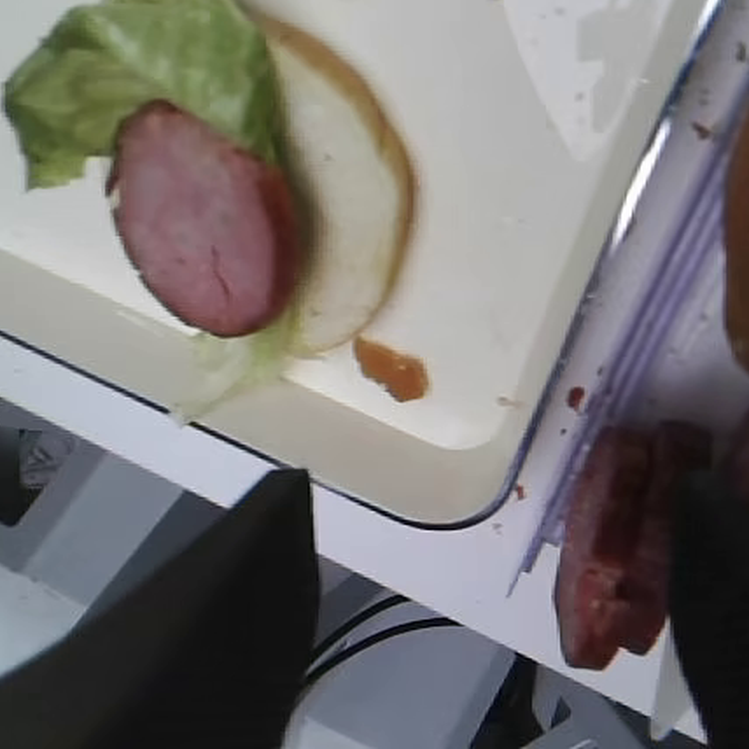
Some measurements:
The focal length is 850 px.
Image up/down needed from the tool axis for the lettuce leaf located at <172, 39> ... Up.
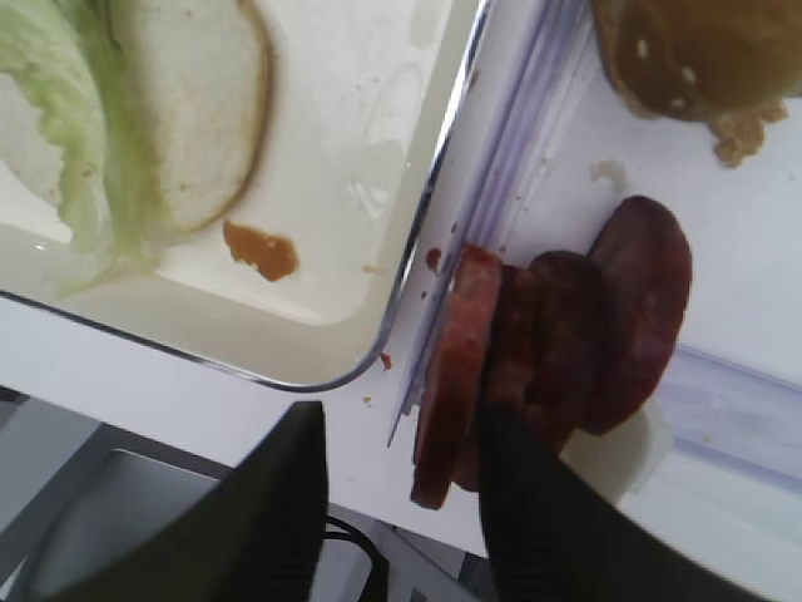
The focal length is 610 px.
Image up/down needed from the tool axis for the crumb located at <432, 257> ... Up.
